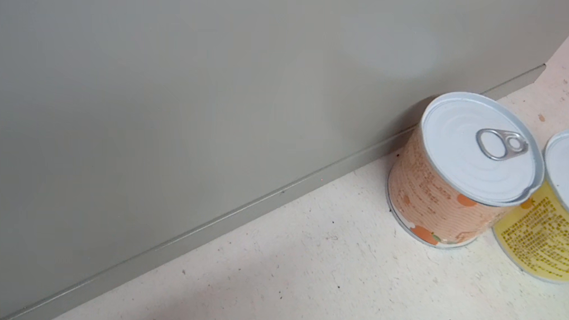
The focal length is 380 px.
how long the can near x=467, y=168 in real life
Roughly 96 millimetres
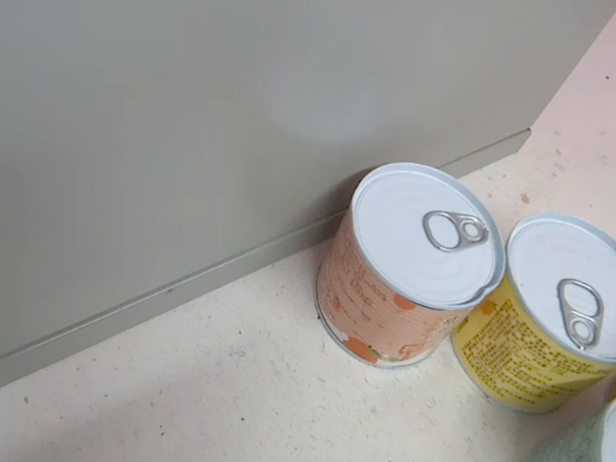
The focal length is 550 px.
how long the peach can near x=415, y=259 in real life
Roughly 96 millimetres
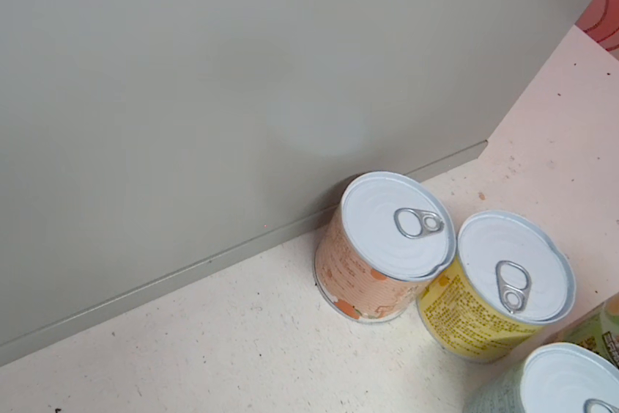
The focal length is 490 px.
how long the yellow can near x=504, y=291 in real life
Roughly 93 millimetres
